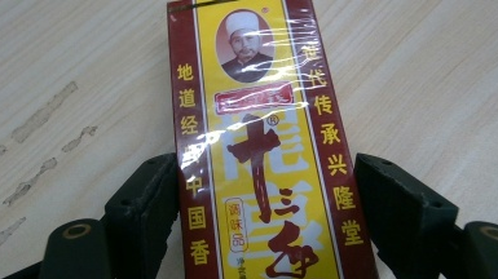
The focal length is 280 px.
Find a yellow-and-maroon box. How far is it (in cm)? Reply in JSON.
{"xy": [277, 248], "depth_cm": 7.5}
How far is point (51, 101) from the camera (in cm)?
13.8
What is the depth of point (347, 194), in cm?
7.9
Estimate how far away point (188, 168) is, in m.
0.083
